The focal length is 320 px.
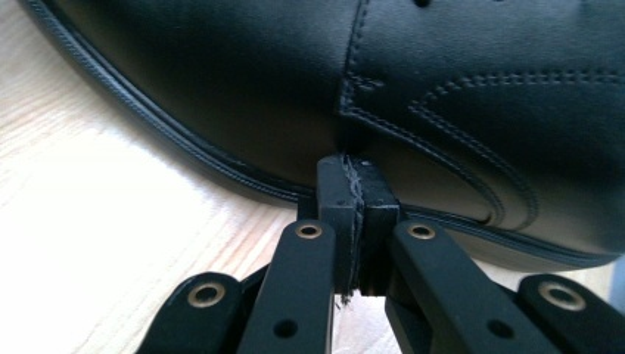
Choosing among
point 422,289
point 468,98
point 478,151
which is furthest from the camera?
point 478,151

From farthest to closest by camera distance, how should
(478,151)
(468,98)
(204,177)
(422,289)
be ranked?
1. (204,177)
2. (478,151)
3. (468,98)
4. (422,289)

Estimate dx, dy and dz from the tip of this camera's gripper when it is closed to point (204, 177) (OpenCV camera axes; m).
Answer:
(-0.052, -0.007, 0.013)

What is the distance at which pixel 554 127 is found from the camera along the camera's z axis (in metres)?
0.083

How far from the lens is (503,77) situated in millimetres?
79

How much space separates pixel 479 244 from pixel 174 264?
12.0 cm

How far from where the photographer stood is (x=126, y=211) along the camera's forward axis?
0.114 meters

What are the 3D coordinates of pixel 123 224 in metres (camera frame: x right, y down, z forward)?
(-0.067, 0.017, 0.113)

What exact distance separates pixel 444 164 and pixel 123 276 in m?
0.116

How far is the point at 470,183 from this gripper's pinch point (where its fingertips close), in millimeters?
47

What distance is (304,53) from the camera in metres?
0.081

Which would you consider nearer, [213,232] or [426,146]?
[426,146]

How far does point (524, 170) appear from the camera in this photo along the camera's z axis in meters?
0.107

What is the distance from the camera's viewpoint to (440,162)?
0.109 m

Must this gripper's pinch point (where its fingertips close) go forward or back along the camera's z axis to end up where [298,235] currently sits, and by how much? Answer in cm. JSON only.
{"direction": "back", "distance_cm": 4.1}

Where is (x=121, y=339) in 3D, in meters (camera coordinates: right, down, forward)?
(-0.062, 0.053, 0.103)

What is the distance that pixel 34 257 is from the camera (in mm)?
102

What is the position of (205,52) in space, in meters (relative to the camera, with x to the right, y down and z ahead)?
(-0.032, -0.038, 0.097)

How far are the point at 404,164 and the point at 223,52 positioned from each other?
6.0 centimetres

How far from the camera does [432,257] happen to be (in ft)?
0.214

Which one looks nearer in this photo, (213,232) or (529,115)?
(529,115)

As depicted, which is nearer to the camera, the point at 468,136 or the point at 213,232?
the point at 468,136

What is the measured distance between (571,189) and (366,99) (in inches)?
3.28

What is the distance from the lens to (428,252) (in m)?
0.067

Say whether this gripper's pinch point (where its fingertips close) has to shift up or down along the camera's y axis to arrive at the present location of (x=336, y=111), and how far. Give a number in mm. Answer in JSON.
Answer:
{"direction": "up", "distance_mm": 25}

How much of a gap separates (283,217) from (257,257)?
0.019m
